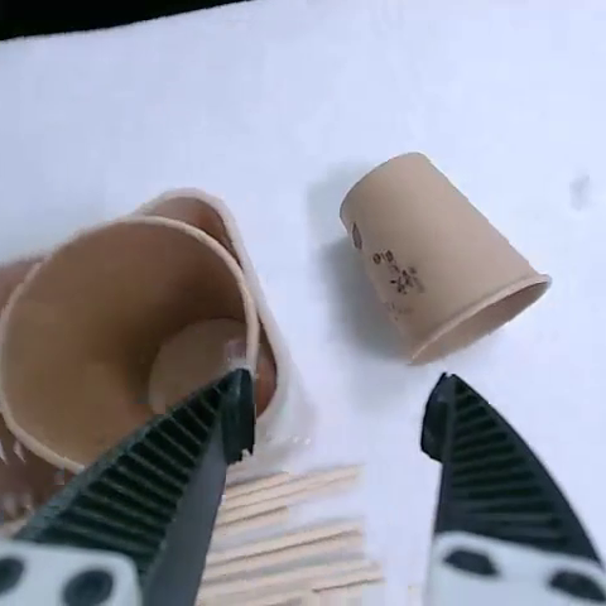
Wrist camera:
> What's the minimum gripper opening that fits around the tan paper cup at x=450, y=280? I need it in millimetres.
58 millimetres
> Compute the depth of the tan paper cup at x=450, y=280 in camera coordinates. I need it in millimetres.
245 millimetres
